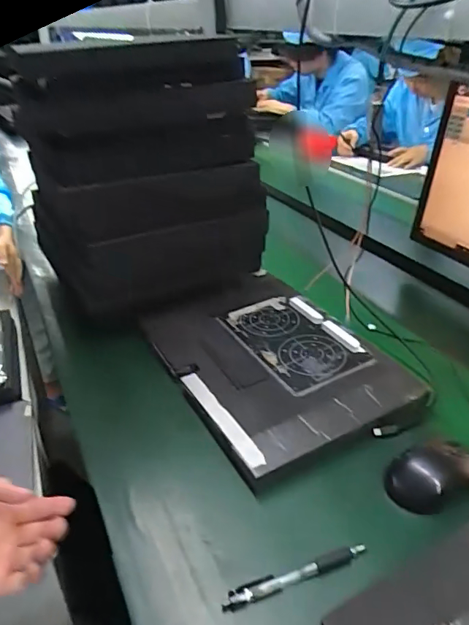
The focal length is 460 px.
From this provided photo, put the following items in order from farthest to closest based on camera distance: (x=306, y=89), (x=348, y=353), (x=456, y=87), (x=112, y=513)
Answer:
1. (x=306, y=89)
2. (x=456, y=87)
3. (x=348, y=353)
4. (x=112, y=513)

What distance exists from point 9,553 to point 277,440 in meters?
0.275

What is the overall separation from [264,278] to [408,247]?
574 mm

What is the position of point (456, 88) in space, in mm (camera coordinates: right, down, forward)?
(336, -339, 702)

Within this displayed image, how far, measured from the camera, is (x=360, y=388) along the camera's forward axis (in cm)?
57.1

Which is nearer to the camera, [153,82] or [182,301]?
[153,82]

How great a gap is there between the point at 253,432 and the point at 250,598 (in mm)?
168

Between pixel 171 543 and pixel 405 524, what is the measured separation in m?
0.232

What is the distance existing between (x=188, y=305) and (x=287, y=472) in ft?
1.058

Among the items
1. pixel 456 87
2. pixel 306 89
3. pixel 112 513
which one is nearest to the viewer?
pixel 112 513

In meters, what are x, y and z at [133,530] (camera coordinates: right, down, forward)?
(-0.099, 0.212, 0.452)

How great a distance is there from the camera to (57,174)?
613mm

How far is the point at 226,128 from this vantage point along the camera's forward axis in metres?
0.643

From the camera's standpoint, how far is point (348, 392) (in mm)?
567

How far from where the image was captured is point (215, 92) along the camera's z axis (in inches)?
23.34

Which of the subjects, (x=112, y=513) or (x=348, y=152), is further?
(x=348, y=152)

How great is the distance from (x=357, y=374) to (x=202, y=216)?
0.321m

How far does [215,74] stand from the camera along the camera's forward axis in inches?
22.45

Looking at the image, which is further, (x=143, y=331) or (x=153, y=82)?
(x=143, y=331)

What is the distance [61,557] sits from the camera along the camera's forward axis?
2.526 ft

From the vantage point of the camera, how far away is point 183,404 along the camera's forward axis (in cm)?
59.5

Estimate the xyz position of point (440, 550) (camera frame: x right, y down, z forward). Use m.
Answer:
(0.184, 0.212, 0.413)

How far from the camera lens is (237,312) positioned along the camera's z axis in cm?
71.0
